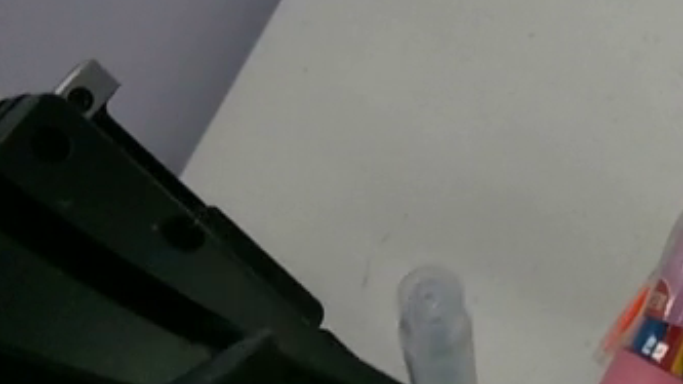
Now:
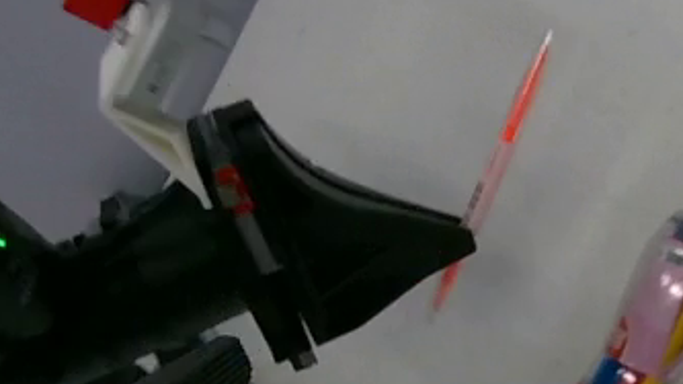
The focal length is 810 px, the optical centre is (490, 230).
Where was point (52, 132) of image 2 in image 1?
hidden
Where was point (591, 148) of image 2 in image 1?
[607, 153]
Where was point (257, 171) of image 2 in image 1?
moved
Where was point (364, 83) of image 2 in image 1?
[374, 111]
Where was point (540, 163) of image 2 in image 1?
[558, 169]
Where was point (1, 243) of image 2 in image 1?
moved
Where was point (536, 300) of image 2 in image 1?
[563, 289]
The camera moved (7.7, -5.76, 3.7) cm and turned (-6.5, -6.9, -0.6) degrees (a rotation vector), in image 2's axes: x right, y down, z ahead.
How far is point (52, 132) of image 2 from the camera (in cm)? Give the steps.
In image 1: hidden, so can't triangulate
Depth by eye ≈ 69.0 cm
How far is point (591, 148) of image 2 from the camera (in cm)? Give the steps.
In image 1: (607, 153)
Lens distortion: small
Corrected for the turn = (607, 153) rotated by (6.5, 6.9, 0.6) degrees = (713, 57)
Parallax in x = 713 - 591 = 122 px
Pixels from centre = 713 - 490 = 223 px
Depth = (focal length · move right - pixels from centre · move ahead) / parallax = (810 · 7.7 - 223 · 3.7) / 122 = (6237 - 825.1) / 122 = 5411.9 / 122 = 44.4 cm
